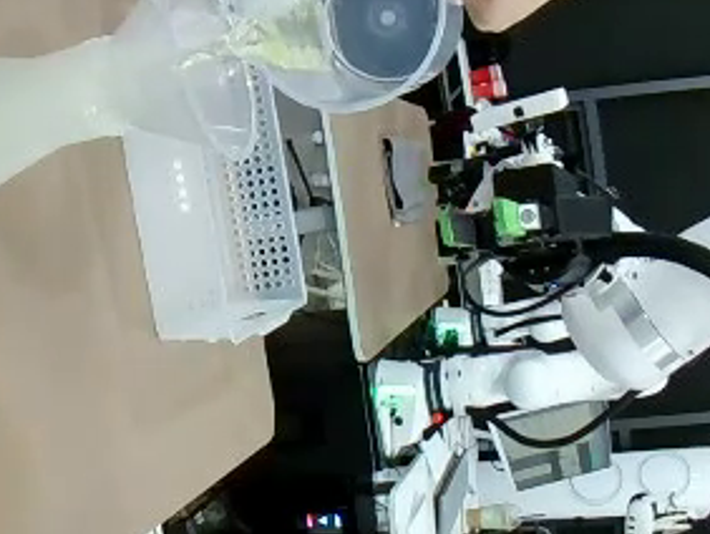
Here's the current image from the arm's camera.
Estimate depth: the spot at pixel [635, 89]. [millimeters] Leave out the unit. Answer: 4524
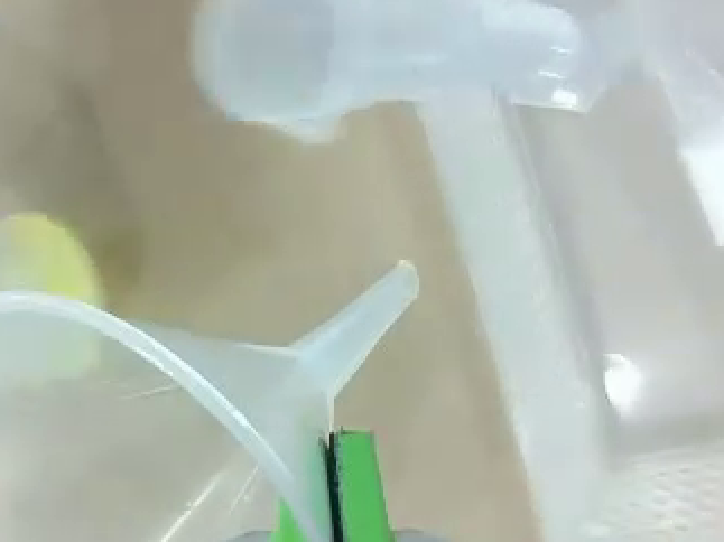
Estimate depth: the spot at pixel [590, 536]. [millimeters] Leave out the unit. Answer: 351
